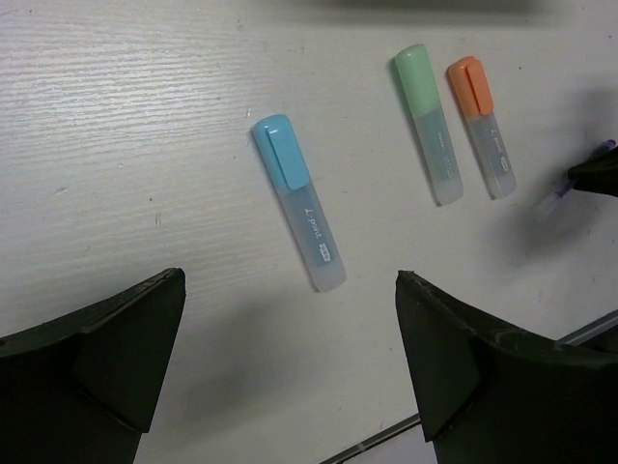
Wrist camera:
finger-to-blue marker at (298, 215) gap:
94mm
